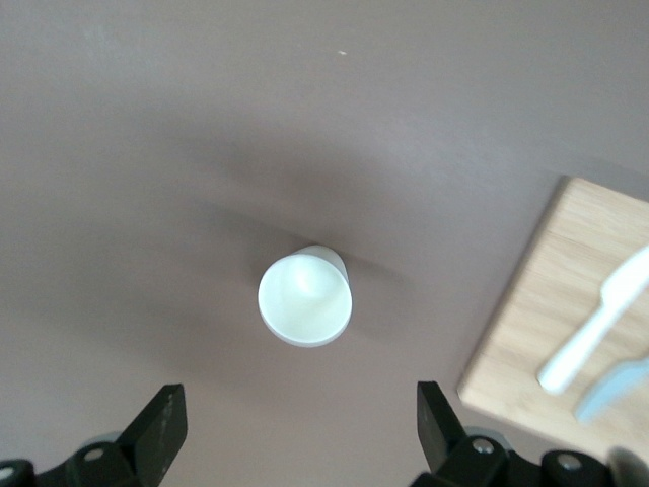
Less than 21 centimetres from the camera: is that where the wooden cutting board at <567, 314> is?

no

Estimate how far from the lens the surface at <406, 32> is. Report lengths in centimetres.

about 33.8 centimetres

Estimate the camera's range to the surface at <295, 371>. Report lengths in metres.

about 0.417 metres

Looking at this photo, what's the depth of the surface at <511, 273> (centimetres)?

about 36.9 centimetres

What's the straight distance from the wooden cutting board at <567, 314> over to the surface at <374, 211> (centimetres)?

about 20.0 centimetres

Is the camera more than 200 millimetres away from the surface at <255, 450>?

yes

